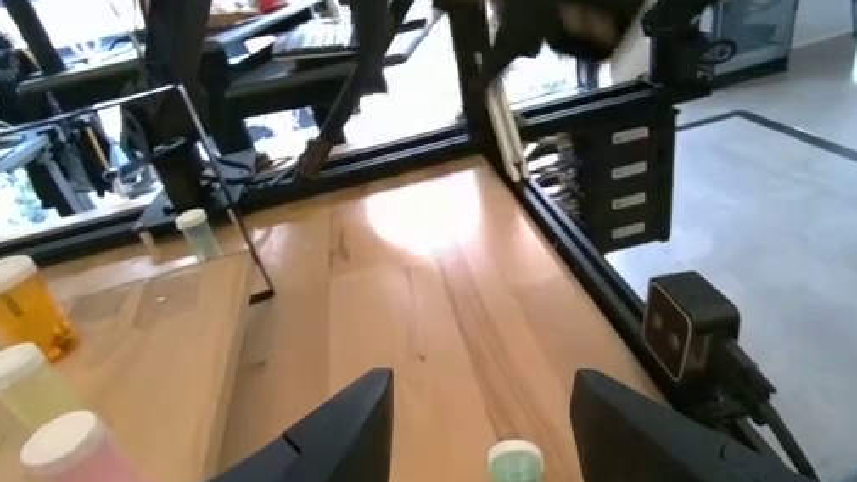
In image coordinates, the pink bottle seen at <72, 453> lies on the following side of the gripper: left.
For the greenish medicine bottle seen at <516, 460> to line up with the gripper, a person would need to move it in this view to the left.
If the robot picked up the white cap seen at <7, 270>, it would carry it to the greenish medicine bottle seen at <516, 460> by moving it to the right in the frame.
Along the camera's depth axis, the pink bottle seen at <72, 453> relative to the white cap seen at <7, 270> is closer.
